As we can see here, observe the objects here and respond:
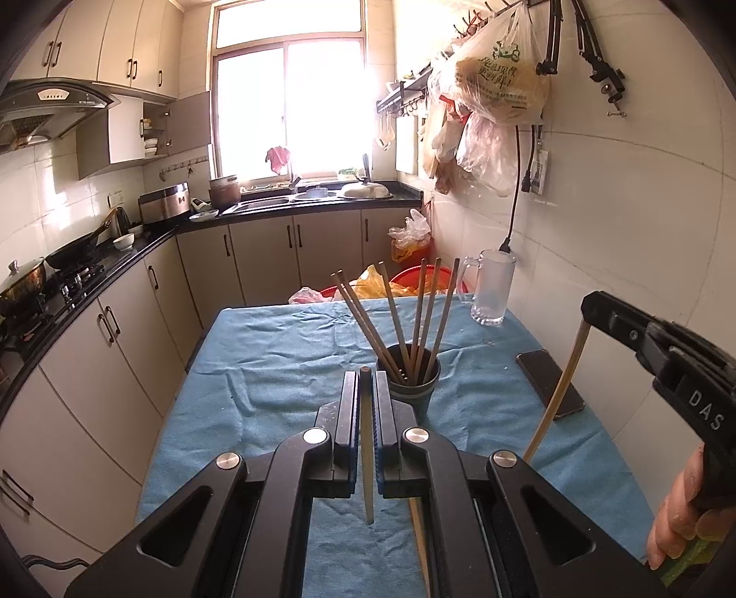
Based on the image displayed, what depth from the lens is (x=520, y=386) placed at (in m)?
0.432

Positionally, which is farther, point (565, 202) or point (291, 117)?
point (291, 117)

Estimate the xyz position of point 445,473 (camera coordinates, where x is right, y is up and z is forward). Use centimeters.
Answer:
(2.1, -4.4, 6.3)

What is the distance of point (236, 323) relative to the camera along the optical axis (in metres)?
0.603

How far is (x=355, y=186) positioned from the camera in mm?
1548

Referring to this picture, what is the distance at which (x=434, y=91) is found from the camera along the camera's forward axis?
0.746 meters

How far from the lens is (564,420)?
0.353 metres

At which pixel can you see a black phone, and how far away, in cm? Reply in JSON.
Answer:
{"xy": [549, 384], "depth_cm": 41.7}

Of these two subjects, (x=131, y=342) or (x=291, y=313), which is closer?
(x=291, y=313)

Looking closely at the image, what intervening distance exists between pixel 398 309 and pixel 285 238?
1059 mm

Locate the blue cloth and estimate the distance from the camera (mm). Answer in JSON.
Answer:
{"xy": [285, 359], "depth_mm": 507}

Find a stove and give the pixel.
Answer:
(69, 280)

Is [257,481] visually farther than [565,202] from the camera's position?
No

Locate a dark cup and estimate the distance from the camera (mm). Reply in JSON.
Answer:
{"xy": [411, 392], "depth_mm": 322}

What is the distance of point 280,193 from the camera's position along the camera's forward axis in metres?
1.805

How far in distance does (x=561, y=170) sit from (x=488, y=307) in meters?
0.387

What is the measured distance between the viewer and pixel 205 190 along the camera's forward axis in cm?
172.3

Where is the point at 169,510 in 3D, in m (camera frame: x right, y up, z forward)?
(-0.048, -0.050, 0.042)

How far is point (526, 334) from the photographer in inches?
22.13

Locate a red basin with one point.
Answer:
[414, 280]

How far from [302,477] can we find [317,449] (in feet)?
0.039

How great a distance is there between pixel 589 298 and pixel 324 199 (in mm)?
1587

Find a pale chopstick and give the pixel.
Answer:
(366, 460)
